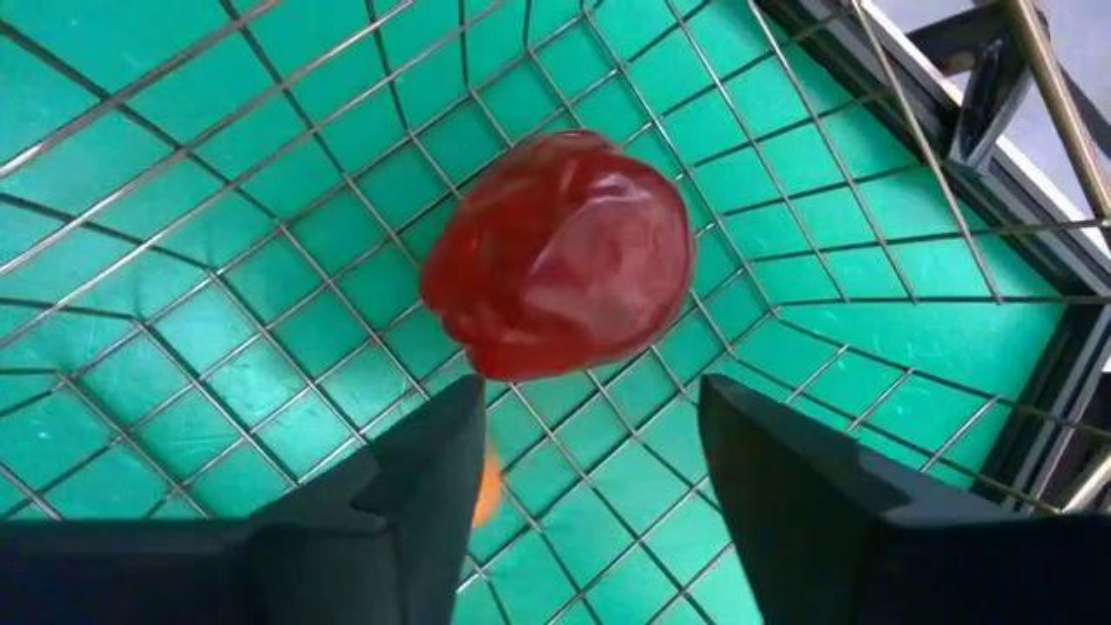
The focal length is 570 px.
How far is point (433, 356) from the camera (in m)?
0.219
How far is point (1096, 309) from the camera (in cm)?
30.6
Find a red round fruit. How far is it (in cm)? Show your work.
Location: (559, 257)
Edges: (458, 342), (665, 178)
Size in the image = √((665 − 458)² + (342 − 178)²) = 264 px
Actual size ≈ 7.8 cm
Distance from the camera = focal length × actual size / size in the image = 570 × 7.8 / 264 = 16.8 cm
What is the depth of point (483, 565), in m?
0.232
